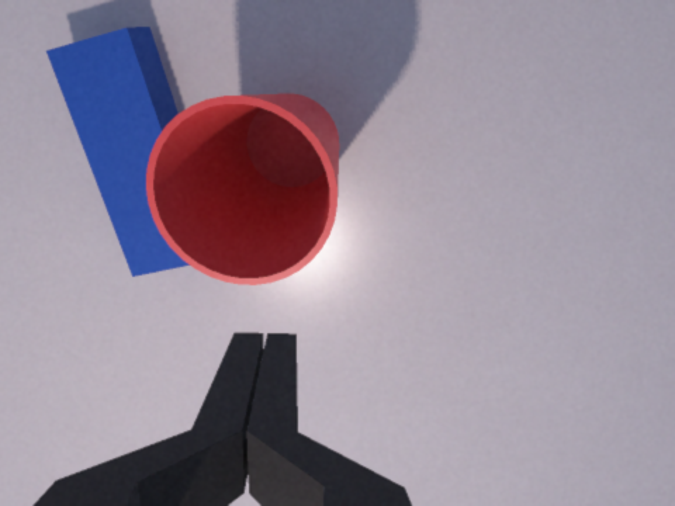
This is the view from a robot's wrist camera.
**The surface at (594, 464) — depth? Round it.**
roughly 41cm

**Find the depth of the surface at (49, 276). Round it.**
roughly 40cm

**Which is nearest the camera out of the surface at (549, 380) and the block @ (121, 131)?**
the block @ (121, 131)

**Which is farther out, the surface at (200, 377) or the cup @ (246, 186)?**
the surface at (200, 377)

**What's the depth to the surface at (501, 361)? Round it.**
roughly 39cm

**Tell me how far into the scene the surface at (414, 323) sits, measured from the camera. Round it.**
roughly 39cm

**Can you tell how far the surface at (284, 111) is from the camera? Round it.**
roughly 24cm

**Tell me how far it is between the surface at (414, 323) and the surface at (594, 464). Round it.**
roughly 15cm

